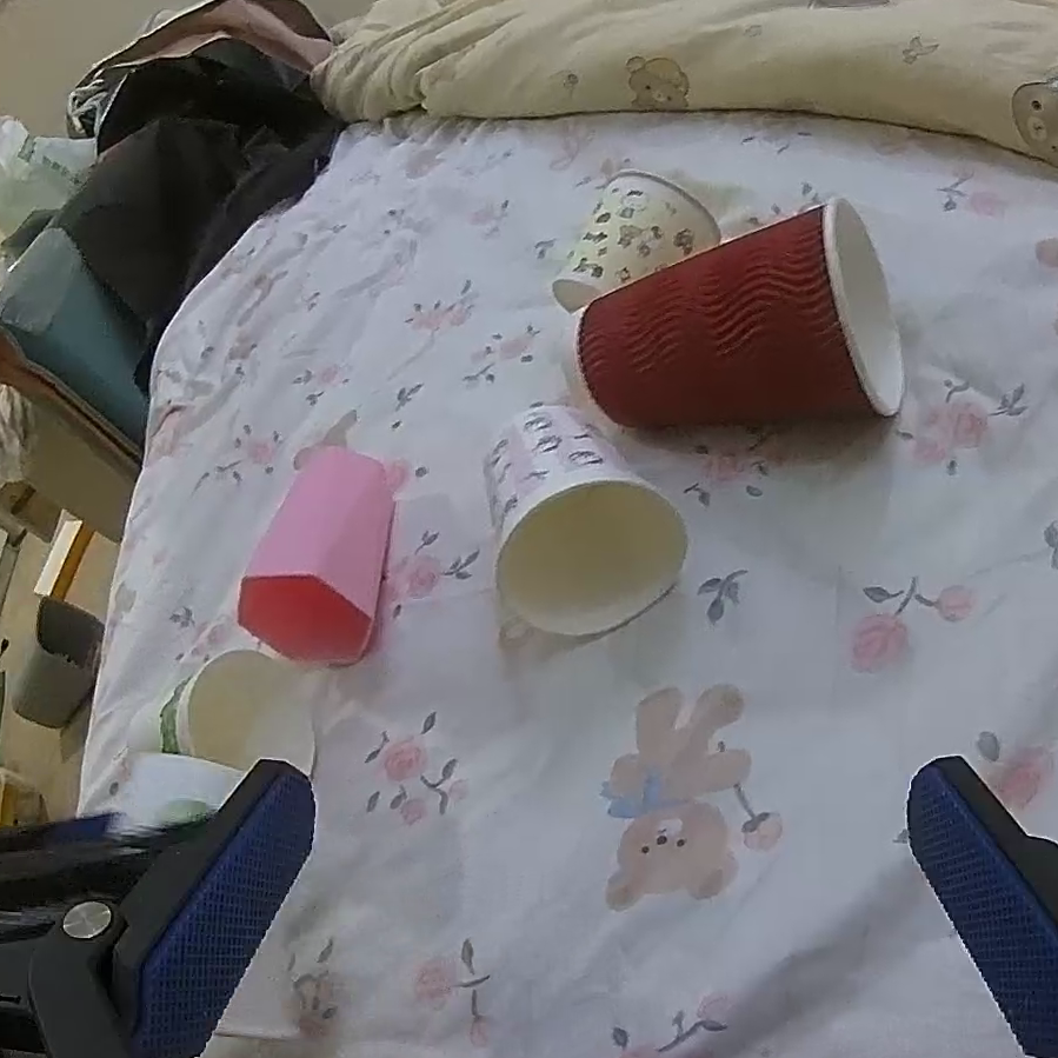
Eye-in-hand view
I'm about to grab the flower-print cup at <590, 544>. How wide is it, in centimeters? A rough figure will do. 8 cm
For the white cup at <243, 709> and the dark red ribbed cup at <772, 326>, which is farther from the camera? the white cup
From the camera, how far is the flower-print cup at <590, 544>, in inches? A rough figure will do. 10 in
